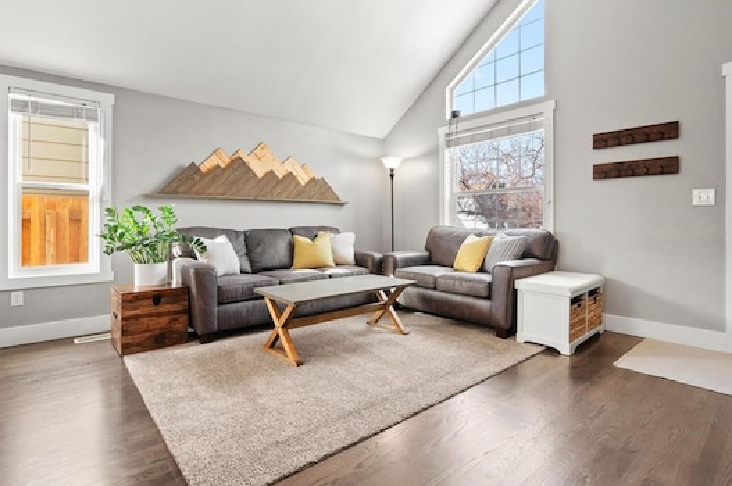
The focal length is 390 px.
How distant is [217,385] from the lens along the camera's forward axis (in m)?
2.26

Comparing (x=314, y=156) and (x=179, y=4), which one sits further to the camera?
(x=314, y=156)

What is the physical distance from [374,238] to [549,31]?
3.12 m

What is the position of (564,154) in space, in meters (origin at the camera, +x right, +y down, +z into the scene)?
(1.87, -0.84, 3.74)

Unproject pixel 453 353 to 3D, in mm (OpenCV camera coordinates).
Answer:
(615, 777, 2825)

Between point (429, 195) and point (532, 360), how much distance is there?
8.66 feet

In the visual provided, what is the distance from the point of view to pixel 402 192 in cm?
532

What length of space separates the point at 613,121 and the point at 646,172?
533 millimetres

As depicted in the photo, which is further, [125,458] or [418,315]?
[418,315]

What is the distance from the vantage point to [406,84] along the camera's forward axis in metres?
4.75

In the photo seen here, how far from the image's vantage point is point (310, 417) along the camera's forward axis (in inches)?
75.1

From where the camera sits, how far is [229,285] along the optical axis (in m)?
3.13

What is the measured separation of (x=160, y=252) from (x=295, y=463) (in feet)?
7.39

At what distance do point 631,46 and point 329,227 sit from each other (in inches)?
134

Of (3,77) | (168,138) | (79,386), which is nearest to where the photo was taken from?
(79,386)

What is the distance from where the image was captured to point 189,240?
132 inches

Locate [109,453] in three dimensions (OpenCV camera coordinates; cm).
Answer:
(-106, 86, 160)

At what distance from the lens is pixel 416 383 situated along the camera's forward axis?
231 cm

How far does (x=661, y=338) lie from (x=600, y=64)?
93.4 inches

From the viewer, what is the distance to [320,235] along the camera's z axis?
14.0ft

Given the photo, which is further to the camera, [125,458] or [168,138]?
[168,138]

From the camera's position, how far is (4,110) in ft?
9.48

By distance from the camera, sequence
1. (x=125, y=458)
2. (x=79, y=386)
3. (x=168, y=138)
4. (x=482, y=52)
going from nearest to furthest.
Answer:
(x=125, y=458) < (x=79, y=386) < (x=168, y=138) < (x=482, y=52)
